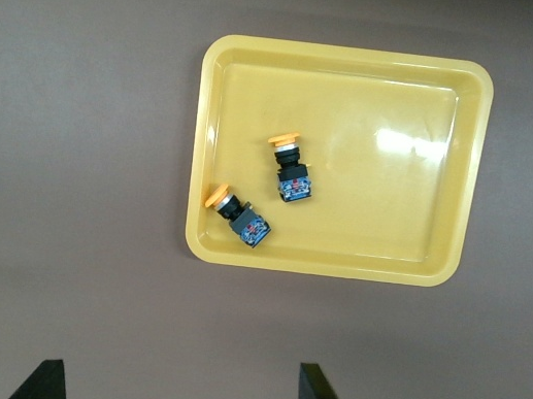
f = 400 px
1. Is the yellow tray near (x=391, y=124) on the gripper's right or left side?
right
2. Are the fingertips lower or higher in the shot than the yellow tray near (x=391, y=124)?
lower
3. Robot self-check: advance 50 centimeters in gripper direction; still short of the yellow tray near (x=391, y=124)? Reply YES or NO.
NO
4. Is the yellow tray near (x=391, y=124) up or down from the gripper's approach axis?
up
